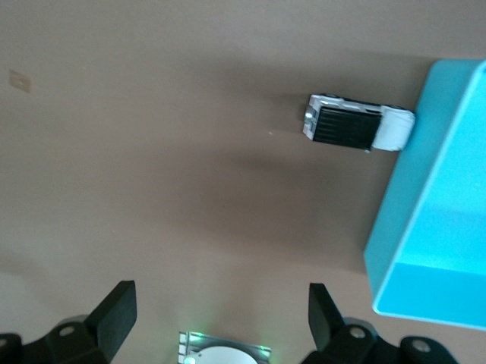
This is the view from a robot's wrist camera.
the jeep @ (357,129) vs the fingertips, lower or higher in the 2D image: higher
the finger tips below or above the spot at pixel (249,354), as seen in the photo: above
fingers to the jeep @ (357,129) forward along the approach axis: 18.0 centimeters
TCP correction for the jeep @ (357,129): right by 14.0 centimeters; up by 10.1 centimeters
